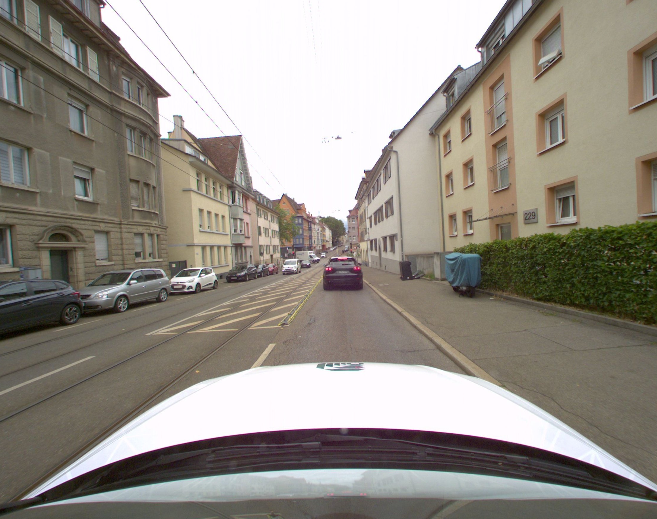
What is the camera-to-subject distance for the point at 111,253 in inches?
637

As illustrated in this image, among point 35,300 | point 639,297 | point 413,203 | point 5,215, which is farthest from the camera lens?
point 413,203

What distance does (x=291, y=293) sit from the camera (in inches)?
559

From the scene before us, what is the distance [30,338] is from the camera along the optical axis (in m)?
7.49

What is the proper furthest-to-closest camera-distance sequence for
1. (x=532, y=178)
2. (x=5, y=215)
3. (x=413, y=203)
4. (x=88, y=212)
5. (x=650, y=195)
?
(x=413, y=203) → (x=88, y=212) → (x=5, y=215) → (x=532, y=178) → (x=650, y=195)

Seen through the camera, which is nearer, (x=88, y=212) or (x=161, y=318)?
(x=161, y=318)

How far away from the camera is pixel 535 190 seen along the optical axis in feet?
33.6

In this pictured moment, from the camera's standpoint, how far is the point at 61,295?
879cm

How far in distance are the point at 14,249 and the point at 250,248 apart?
2877 centimetres

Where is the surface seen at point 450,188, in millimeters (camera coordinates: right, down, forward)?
(8047, -4616, 18612)

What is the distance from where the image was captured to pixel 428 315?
7013mm

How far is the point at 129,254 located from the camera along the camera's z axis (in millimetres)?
17319

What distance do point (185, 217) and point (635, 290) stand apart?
26268 mm

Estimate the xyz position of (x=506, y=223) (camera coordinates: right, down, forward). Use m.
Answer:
(7.74, -1.57, 12.27)

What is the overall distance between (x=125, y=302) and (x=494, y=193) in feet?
52.9

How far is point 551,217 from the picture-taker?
973 centimetres

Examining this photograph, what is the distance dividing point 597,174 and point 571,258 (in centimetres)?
416

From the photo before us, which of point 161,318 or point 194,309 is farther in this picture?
point 194,309

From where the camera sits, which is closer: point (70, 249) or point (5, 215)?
point (5, 215)

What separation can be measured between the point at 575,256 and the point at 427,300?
4.15 metres

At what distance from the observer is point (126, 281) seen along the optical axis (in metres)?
11.4

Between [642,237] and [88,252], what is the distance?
19720mm

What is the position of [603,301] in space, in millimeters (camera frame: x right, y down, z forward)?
(4983, 752, 5089)
